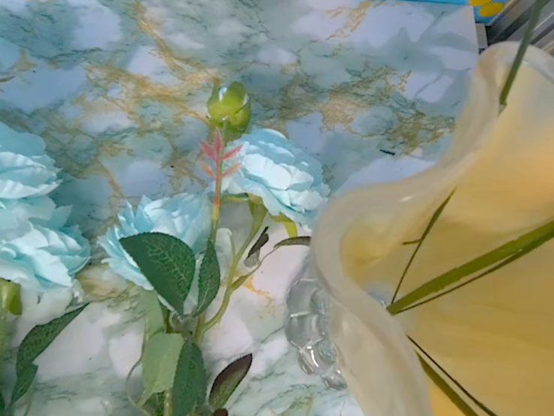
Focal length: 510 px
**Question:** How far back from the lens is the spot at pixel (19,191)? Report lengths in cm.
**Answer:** 24.4 cm

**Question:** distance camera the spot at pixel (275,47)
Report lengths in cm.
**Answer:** 37.5 cm

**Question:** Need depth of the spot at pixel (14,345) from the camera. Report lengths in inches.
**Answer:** 12.2 in

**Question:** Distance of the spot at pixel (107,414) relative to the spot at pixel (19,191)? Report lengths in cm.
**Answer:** 14.1 cm

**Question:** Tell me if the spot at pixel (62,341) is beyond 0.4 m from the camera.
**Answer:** nope

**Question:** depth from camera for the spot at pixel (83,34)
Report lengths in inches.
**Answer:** 13.8 in

